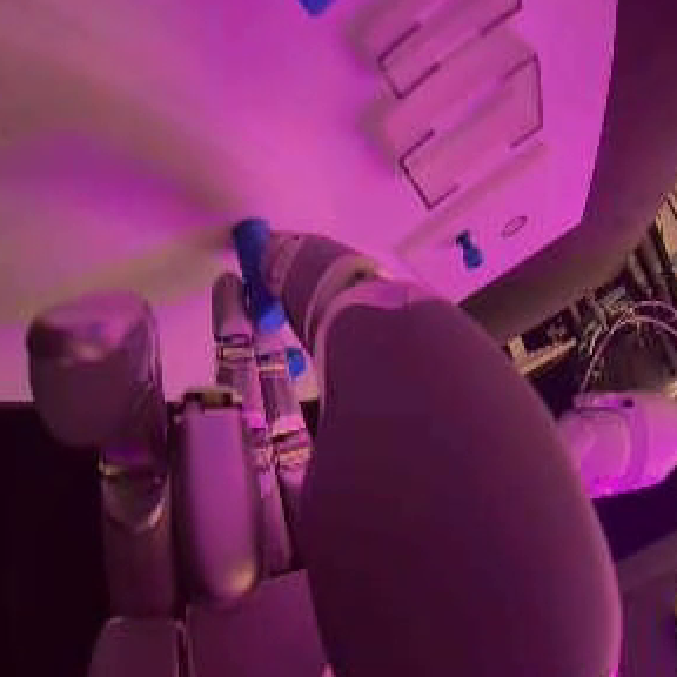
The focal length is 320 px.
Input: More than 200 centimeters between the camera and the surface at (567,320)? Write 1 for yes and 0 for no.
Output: 0
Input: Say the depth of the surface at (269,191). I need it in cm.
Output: 13.6 centimeters
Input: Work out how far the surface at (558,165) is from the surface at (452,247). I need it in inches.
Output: 3.7 inches
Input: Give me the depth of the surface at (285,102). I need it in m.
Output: 0.106 meters
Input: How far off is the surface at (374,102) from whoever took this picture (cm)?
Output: 11.8 centimeters
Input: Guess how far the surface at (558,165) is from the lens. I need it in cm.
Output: 18.3 centimeters
